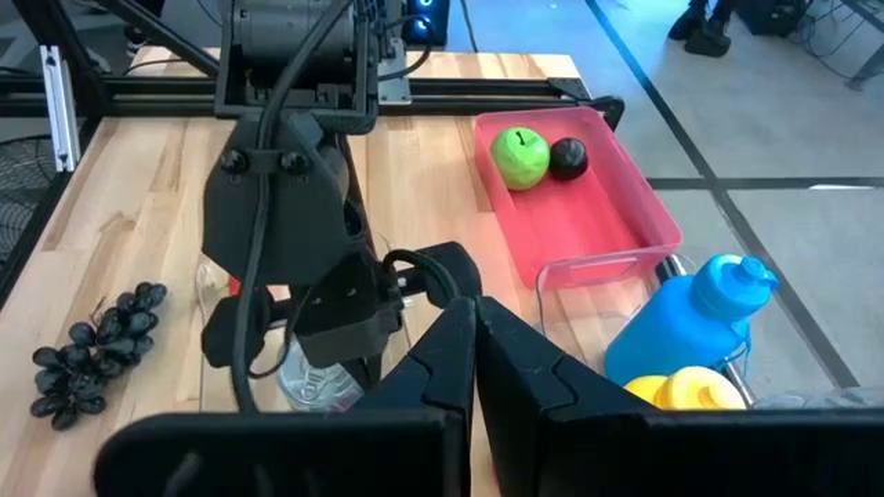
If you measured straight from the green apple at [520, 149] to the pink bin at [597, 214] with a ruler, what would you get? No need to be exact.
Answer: 142 mm
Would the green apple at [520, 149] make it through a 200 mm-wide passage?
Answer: yes
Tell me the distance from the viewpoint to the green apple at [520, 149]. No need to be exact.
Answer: 569 mm
